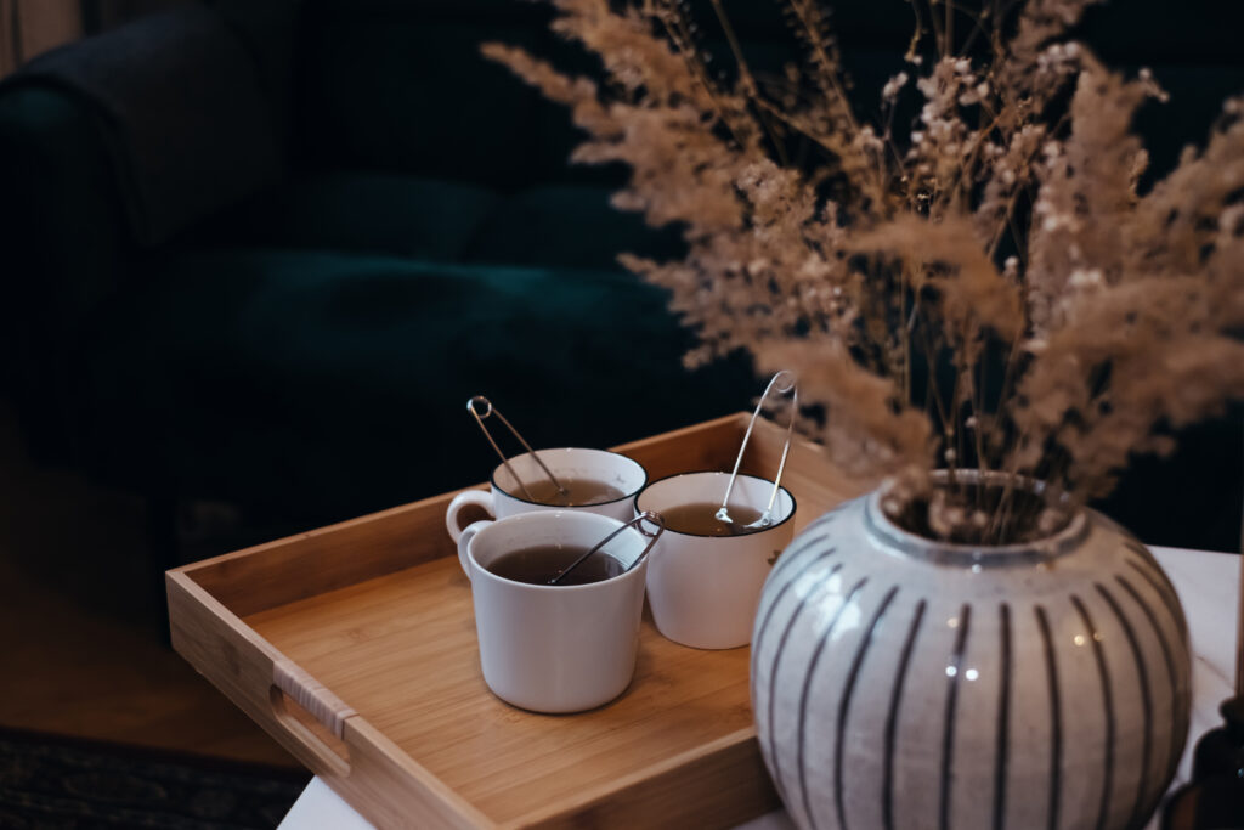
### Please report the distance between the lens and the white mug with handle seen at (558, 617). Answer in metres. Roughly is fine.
I'd say 0.96 m.

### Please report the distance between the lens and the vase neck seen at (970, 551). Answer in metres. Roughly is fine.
I'd say 0.81 m.

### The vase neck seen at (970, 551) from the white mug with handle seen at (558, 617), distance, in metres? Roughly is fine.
They're about 0.24 m apart.

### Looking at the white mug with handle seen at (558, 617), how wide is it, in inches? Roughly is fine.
I'd put it at 4 in.

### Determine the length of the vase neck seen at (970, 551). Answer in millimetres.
Around 86 mm, longest side.

